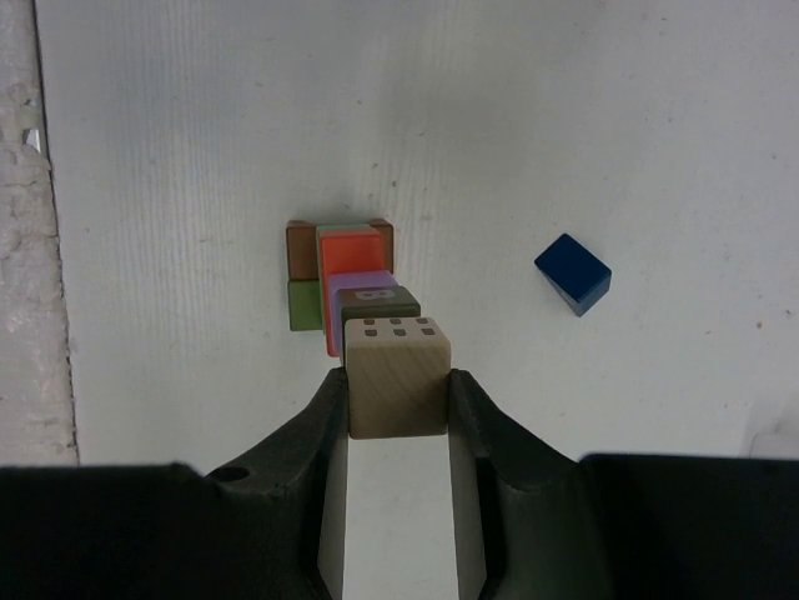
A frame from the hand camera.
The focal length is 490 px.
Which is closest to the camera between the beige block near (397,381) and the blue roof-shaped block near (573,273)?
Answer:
The beige block is nearer.
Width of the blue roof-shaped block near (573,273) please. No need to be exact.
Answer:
Looks like 3 centimetres.
